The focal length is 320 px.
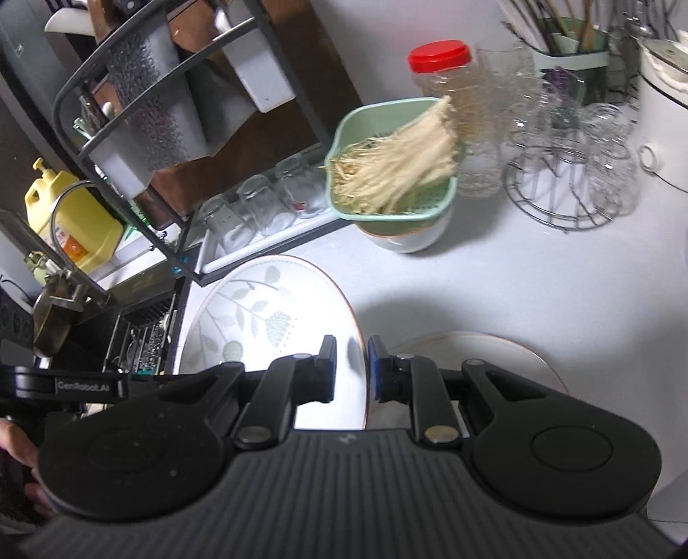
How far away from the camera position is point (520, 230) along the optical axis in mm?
331

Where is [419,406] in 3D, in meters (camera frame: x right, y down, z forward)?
(0.016, 0.032, 0.066)

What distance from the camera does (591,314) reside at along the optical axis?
0.789ft

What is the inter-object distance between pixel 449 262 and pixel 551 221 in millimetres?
137

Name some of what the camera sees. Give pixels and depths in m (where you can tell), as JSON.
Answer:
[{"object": "white bowl", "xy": [413, 239], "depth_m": 0.311}, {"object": "sink", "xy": [144, 331]}, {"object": "red-lidded jar", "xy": [447, 86]}, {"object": "wire glass stand", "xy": [568, 172]}]

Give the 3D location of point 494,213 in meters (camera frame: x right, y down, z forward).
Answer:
(0.178, -0.061, 0.358)

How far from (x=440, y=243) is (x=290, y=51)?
0.308m

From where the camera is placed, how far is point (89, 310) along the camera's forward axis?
0.628 metres

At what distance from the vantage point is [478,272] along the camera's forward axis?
0.320m

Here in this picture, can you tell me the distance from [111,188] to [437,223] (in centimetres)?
40.7

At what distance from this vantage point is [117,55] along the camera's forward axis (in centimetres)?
21.8

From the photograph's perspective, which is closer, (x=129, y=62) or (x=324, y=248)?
(x=129, y=62)

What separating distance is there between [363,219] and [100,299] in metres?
0.689

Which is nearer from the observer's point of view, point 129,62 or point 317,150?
point 129,62

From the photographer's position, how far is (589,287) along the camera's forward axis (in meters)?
0.256

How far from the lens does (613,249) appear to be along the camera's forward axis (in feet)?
0.868

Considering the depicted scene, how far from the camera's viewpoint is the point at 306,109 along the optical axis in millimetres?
312

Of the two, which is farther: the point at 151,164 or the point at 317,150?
the point at 317,150
